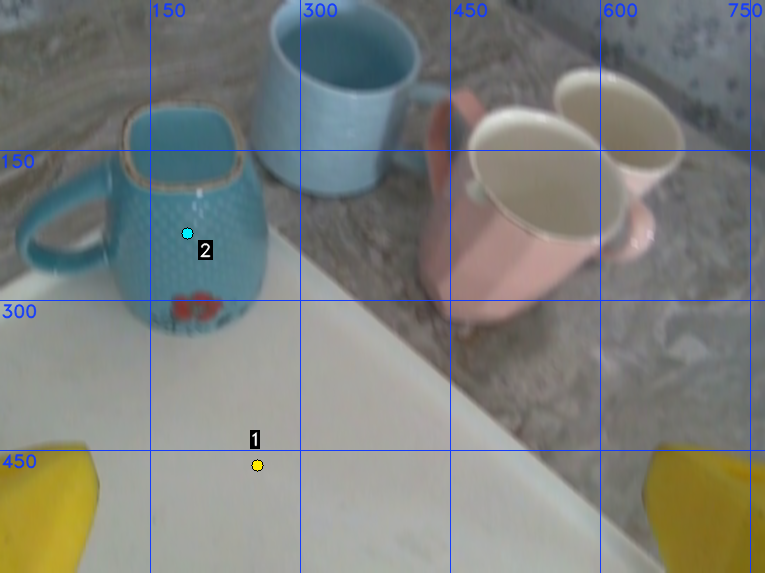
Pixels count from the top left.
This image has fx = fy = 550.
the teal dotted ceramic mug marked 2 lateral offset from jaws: left by 7.7cm
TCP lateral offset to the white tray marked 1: left by 5.4cm
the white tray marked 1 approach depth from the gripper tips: 13.3cm
